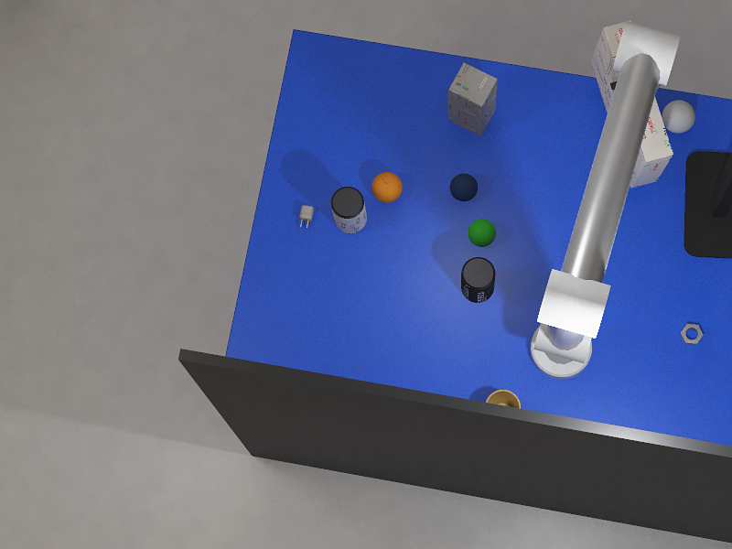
[request] From where this photo was taken, how far away is the box located at x=472, y=99?
[A] 21.4 feet
[B] 3.5 feet
[C] 11.7 feet
[D] 6.4 feet
[reply] [C] 11.7 feet
[request] Camera distance of the ball located at x=678, y=116?
[A] 31.9 feet
[B] 52.0 feet
[C] 19.6 feet
[D] 12.1 feet
[reply] [D] 12.1 feet
[request] Distance from camera to the surface at x=470, y=110: does it exceed 18 feet?
[A] Yes
[B] No
[reply] [B] No
